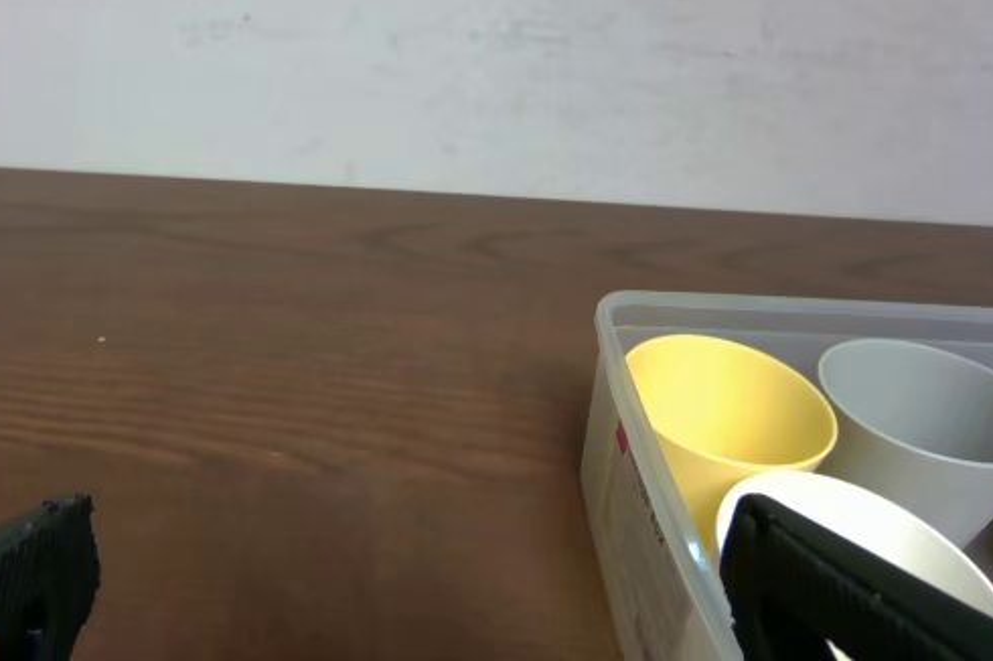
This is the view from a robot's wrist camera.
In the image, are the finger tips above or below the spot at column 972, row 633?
above
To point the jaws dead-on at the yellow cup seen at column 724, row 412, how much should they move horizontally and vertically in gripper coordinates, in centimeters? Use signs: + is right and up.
[13.9, -9.4]
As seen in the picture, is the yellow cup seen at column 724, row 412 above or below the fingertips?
above
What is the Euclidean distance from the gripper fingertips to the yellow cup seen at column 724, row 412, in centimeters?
23.4
